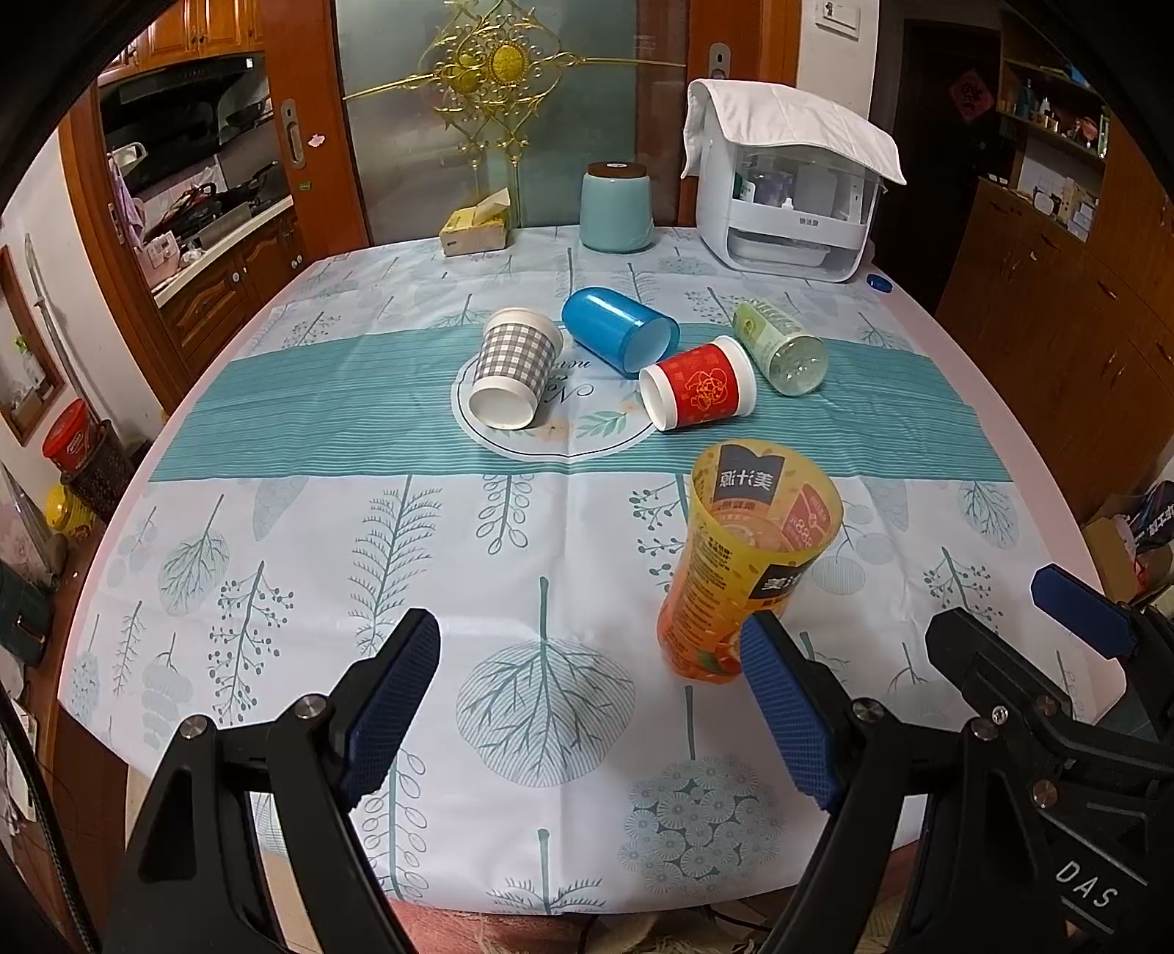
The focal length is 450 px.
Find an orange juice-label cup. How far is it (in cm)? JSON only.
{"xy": [764, 511], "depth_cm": 19.9}
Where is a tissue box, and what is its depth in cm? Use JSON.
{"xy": [462, 236], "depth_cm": 59.8}
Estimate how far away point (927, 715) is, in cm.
20.6
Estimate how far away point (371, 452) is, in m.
0.353
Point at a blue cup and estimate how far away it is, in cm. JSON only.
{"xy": [613, 326], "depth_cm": 37.5}
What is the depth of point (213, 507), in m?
0.317
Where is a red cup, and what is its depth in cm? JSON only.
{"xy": [698, 385], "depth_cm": 32.4}
